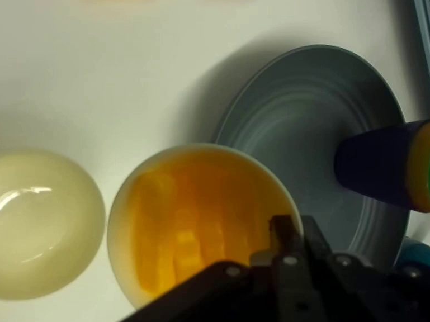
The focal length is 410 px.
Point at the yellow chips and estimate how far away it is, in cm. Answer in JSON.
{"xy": [189, 239], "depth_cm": 17.4}
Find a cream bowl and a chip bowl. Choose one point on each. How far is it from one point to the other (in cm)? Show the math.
Cream bowl: pixel (23, 226), depth ~ 23.7 cm
Chip bowl: pixel (124, 234), depth ~ 17.4 cm
Gap across the image ~ 7.2 cm
Depth gap = 23.7 - 17.4 = 6.3 cm
Distance = sqrt(gap across the image**2 + depth gap**2) = sqrt(7.2**2 + 6.3**2) = 9.6 cm
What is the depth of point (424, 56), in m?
0.461
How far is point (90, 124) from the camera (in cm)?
26.7
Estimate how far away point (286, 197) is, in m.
0.167
